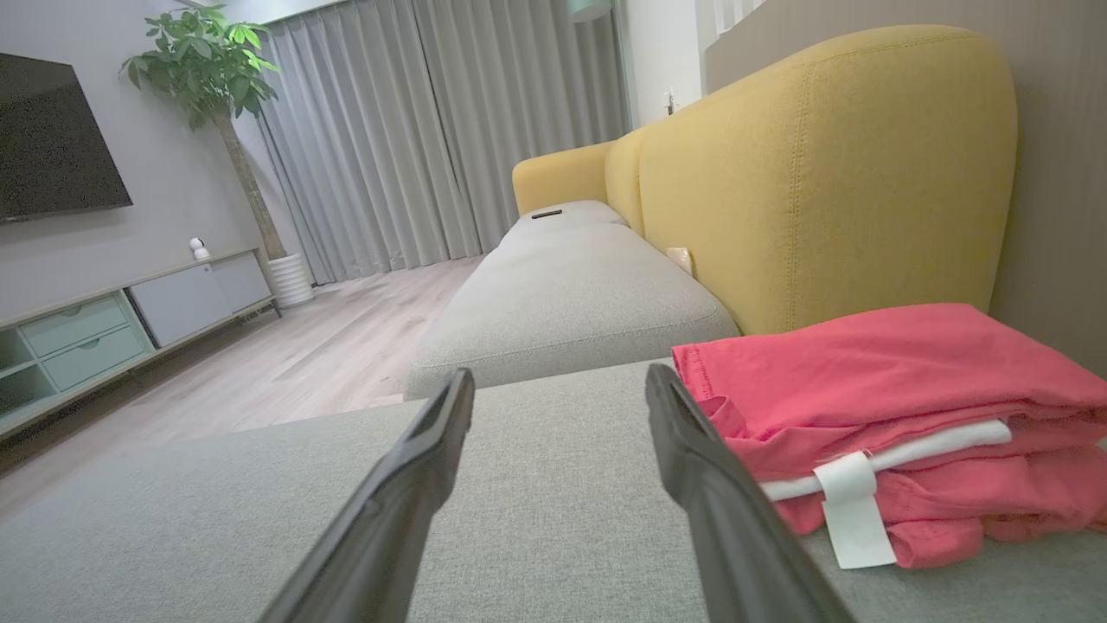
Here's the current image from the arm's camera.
Operator: In a horizontally flipped copy of this photo, which side would the small white tag at pixel (x=847, y=478) be on compared with the potted plant, left or right?
Robot: left
Operator: Is there more horizontal room between the red garment at pixel (x=854, y=383) and the right edge of the photo than between it and the left edge?
Robot: no
Operator: From the camera's viewpoint, would 'go right of the potted plant' be a good hint for finding the small white tag at pixel (x=847, y=478)?
Robot: yes
